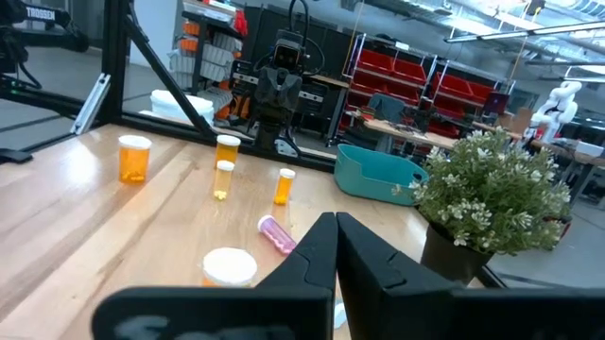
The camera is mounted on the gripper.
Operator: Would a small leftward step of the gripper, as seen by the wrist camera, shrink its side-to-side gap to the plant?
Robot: no
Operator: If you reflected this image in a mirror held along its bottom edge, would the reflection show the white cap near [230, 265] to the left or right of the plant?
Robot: left
